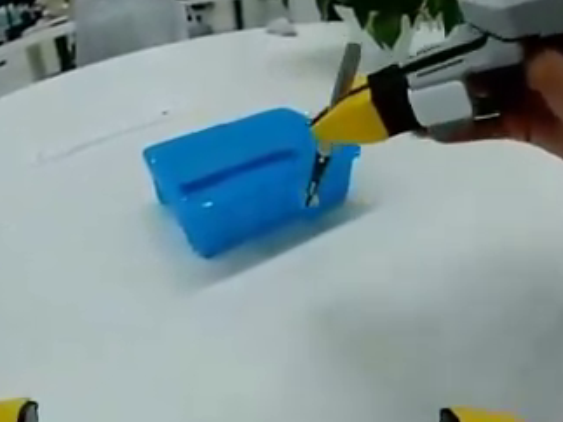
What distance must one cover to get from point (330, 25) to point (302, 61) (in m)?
0.551

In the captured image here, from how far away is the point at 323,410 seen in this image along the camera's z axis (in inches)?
7.46

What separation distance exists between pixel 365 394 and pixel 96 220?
28.5cm

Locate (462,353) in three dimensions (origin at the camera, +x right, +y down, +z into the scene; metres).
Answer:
(0.126, 0.094, 0.215)

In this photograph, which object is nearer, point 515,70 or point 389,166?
point 515,70

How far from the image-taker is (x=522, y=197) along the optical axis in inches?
14.07

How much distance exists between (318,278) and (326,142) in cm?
10.7

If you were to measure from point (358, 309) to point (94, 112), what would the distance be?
55.2cm

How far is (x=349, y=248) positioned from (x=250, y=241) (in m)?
0.083

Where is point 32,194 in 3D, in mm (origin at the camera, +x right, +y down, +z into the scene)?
(-300, -24, 371)

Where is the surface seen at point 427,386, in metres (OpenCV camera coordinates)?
(0.094, 0.107, 0.198)

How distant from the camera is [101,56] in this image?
1.301m

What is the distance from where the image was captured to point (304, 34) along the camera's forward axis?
101.9 centimetres

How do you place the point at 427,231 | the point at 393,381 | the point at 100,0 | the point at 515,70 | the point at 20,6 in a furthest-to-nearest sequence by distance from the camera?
the point at 20,6 → the point at 100,0 → the point at 427,231 → the point at 393,381 → the point at 515,70

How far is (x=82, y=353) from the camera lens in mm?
213

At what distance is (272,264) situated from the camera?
0.931 feet

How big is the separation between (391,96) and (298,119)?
0.687 feet

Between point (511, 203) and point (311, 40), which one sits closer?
point (511, 203)

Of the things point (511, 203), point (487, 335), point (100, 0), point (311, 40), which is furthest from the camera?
point (100, 0)

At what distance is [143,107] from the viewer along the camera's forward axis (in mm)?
565

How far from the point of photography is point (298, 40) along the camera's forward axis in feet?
3.074

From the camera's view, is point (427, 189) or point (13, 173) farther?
point (13, 173)

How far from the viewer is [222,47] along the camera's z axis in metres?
0.882
